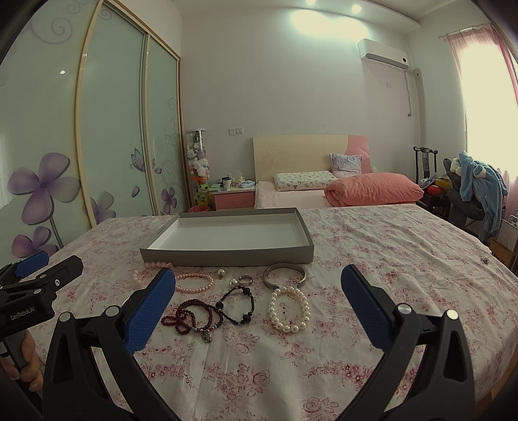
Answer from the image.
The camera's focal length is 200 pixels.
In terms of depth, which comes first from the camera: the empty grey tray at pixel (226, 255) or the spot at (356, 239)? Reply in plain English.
The empty grey tray at pixel (226, 255) is nearer.
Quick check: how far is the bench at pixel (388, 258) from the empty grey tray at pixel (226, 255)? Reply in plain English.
About 291 millimeters.
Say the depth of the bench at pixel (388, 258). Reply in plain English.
Roughly 302 millimeters.
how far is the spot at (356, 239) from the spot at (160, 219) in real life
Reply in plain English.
Roughly 563 millimeters in a straight line.
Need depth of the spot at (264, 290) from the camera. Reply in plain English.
It's about 275 millimeters away.
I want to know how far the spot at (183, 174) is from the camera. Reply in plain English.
Its depth is about 2350 millimeters.
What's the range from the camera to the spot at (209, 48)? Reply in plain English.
Maybe 1906 millimeters.
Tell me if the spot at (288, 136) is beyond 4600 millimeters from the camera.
no
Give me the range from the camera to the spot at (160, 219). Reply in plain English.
The spot at (160, 219) sits about 588 millimeters away.
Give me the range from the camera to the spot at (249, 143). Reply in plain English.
2322 millimeters or so.
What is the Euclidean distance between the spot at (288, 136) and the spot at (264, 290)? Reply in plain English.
2223 millimeters
